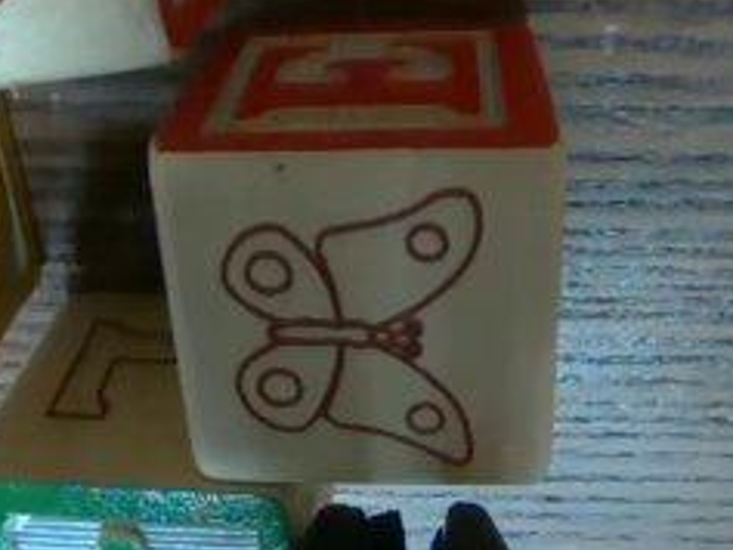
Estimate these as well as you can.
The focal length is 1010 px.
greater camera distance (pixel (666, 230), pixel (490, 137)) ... Pixel (666, 230).
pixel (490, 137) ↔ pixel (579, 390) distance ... 5.2 cm.
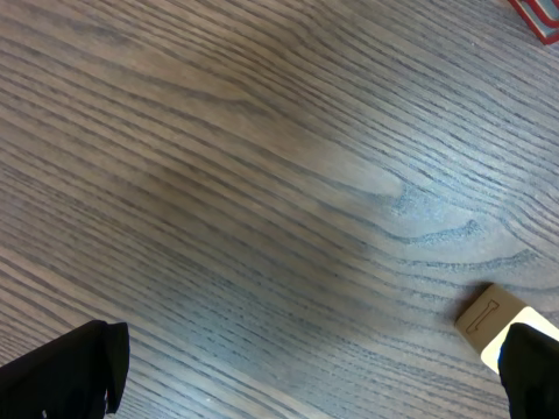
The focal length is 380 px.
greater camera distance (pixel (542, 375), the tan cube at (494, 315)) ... The tan cube at (494, 315).
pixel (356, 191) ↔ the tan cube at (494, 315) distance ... 8.0 cm.
